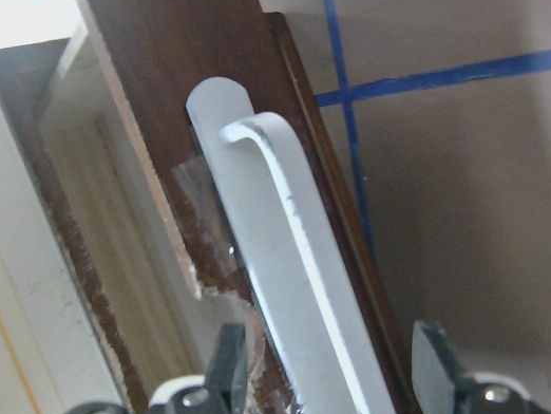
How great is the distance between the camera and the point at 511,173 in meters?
0.28

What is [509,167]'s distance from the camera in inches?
10.97

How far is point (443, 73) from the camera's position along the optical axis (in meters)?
0.29

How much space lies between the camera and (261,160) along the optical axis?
18.2 centimetres

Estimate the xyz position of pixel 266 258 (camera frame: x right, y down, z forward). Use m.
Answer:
(-0.003, 0.019, 0.182)

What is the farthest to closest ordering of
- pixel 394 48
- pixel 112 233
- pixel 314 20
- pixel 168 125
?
pixel 314 20 > pixel 394 48 > pixel 112 233 > pixel 168 125

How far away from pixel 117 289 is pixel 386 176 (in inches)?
7.71

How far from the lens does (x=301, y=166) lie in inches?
6.45

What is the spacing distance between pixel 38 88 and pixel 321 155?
0.631 ft

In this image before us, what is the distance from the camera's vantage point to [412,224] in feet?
1.15

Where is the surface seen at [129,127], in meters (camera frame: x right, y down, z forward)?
(-0.051, -0.028, 0.177)

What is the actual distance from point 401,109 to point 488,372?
0.20 metres

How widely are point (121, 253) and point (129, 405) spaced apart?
84 mm

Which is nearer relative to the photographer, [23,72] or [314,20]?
[23,72]

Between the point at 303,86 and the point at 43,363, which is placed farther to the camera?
the point at 303,86

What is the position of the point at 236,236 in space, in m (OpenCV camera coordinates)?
(-0.014, 0.011, 0.181)

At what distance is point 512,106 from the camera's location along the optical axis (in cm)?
26.5

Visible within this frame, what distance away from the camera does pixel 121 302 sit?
0.28m

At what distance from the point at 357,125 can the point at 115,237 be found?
0.18 metres

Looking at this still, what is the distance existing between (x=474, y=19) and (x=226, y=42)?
0.15 m

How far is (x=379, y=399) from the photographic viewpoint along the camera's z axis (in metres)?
0.17

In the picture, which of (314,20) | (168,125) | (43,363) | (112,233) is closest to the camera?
(168,125)

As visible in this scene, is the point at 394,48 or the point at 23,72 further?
the point at 394,48
